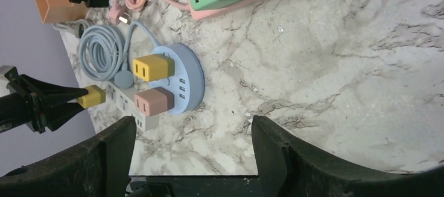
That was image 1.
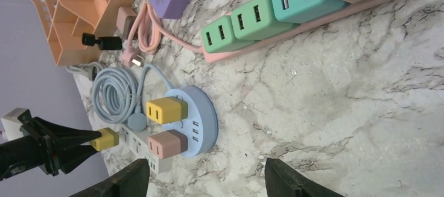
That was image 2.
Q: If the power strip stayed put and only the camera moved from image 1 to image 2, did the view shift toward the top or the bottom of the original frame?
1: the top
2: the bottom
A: 1: the top
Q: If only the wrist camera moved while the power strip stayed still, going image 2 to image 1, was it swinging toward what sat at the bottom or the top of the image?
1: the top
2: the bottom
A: 2: the bottom
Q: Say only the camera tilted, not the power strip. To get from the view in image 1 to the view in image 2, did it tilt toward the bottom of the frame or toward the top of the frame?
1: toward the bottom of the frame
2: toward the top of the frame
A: 2: toward the top of the frame
